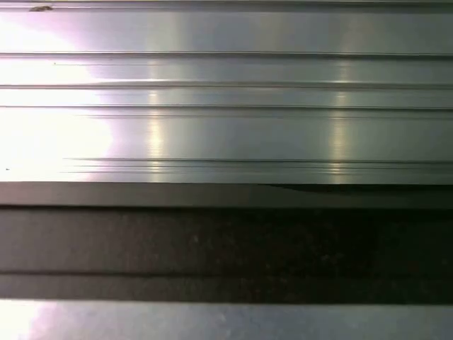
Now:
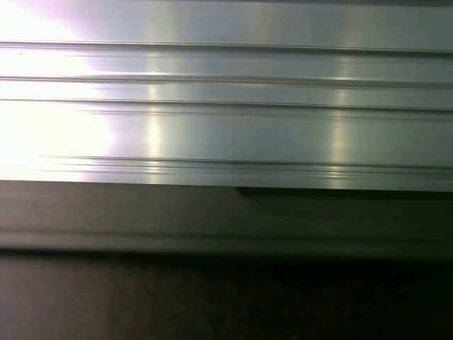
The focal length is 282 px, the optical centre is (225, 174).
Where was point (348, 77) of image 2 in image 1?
[350, 81]
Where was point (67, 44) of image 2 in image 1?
[67, 52]
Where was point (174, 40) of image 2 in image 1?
[177, 48]
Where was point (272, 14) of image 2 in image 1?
[273, 20]
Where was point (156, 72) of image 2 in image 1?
[158, 79]
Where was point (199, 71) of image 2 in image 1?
[201, 77]
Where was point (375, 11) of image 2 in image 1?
[375, 16]
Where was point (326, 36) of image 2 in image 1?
[327, 41]
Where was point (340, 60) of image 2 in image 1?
[342, 65]
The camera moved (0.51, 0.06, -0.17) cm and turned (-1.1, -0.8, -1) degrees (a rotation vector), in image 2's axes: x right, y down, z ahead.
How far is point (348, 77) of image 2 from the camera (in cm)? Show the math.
In image 1: (350, 81)
Lens distortion: small
With the camera's turn undone = (350, 81) rotated by (1.1, 0.8, 1) degrees = (357, 77)
Disparity in x = 357 - 348 = 9 px, too small to triangulate
Estimated depth ~ 19.1 cm
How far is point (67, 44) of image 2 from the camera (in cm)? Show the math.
In image 1: (67, 52)
Lens distortion: small
With the camera's turn undone = (67, 52) rotated by (1.1, 0.8, 1) degrees = (73, 44)
Disparity in x = 73 - 67 = 6 px, too small to triangulate
Estimated depth ~ 19.5 cm
